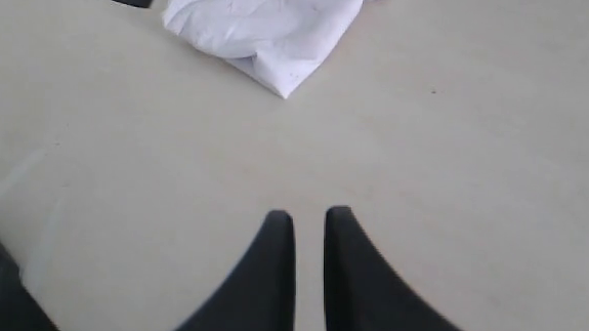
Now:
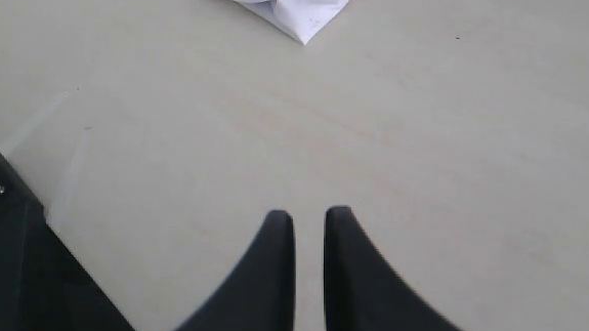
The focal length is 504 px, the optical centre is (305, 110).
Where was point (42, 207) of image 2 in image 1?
[17, 268]
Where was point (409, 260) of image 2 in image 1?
hidden
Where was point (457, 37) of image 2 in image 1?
[432, 91]
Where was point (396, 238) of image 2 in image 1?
hidden
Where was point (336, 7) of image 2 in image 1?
[315, 62]
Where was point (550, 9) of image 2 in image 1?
[519, 64]
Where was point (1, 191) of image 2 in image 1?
out of view
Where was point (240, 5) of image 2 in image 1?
[223, 61]
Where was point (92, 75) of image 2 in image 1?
[73, 130]
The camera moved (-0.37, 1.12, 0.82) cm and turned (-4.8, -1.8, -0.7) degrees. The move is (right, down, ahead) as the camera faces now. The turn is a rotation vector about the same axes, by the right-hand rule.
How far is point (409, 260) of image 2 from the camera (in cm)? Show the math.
Same point in image 1: hidden, so can't triangulate
Depth by eye ≈ 38.4 cm
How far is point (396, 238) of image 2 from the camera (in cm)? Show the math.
Same point in image 1: hidden, so can't triangulate
Depth by eye ≈ 39.6 cm
